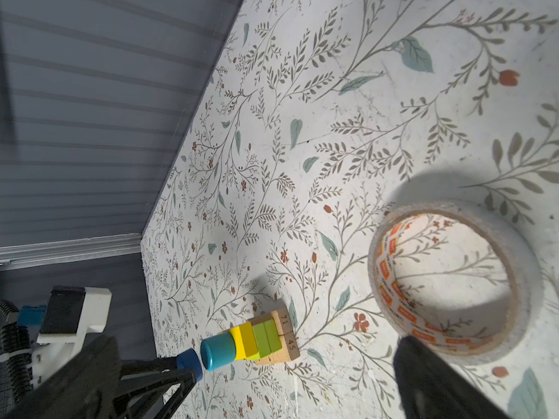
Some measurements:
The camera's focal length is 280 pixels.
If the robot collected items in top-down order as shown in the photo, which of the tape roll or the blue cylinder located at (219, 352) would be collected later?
the blue cylinder

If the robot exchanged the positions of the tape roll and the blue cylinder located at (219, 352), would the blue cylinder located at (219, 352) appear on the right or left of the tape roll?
right

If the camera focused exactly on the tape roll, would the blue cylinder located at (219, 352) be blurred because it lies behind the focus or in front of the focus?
behind the focus

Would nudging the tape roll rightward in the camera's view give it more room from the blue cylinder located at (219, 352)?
yes

